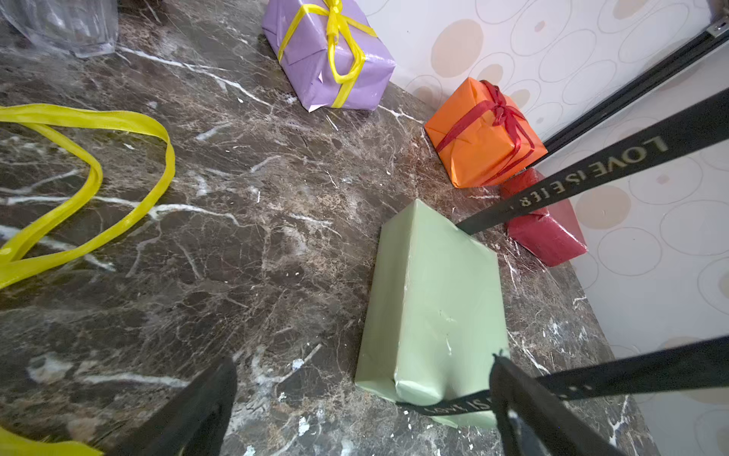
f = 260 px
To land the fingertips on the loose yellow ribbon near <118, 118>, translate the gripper 0.191 metres left, 0.070 metres up and 0.153 metres forward.
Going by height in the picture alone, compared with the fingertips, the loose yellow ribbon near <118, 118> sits higher.
